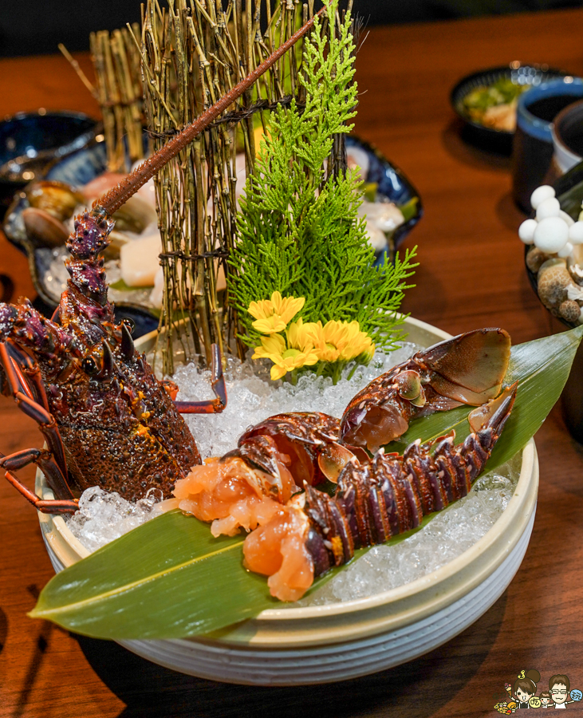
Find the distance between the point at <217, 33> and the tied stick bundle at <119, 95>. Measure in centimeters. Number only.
29.3
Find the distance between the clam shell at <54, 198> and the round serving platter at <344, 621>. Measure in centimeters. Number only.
39.9
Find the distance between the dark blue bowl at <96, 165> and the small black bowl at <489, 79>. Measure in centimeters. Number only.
33.9
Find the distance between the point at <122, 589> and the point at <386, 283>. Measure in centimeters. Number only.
21.2
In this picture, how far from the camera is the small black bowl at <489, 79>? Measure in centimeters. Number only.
84.9
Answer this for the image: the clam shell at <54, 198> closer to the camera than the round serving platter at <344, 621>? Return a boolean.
False
